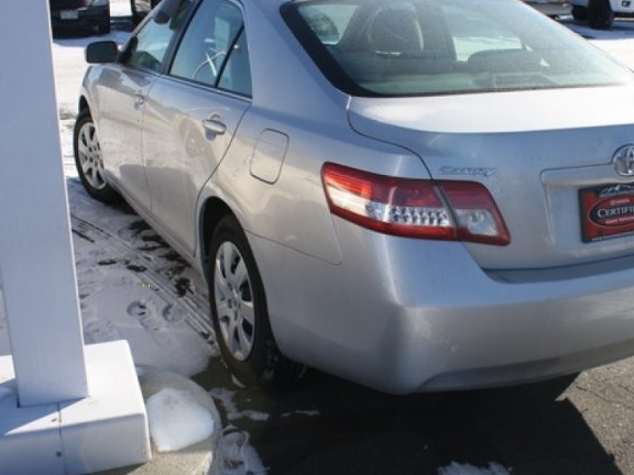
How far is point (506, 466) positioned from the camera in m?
2.98

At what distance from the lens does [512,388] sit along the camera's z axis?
3.54m

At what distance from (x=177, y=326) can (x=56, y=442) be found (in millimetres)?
1731

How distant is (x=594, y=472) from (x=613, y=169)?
1.11 metres

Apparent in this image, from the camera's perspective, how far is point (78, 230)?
213 inches

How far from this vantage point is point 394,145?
8.60 ft

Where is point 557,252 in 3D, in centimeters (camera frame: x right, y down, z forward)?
(80, 5, 269)

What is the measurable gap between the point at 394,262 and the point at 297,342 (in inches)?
25.0

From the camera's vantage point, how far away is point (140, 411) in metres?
2.38

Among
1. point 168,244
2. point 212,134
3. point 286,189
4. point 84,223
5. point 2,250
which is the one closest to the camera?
point 2,250

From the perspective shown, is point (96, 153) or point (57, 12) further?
point (57, 12)

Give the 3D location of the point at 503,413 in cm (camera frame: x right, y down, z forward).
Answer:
(76, 72, 334)

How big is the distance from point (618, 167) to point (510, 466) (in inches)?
45.2

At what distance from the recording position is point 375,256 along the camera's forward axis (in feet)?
8.45

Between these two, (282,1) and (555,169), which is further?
(282,1)

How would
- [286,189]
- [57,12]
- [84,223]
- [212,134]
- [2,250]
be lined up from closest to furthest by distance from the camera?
[2,250] → [286,189] → [212,134] → [84,223] → [57,12]

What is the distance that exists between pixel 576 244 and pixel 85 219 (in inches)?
149

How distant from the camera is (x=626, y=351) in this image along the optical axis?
289 centimetres

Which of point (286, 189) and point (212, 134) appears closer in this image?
point (286, 189)

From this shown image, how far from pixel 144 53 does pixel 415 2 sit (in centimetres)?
177

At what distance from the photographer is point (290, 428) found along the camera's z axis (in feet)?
10.5

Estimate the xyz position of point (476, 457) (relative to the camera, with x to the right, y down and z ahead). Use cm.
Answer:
(59, 82, 303)

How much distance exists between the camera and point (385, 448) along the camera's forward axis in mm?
3104
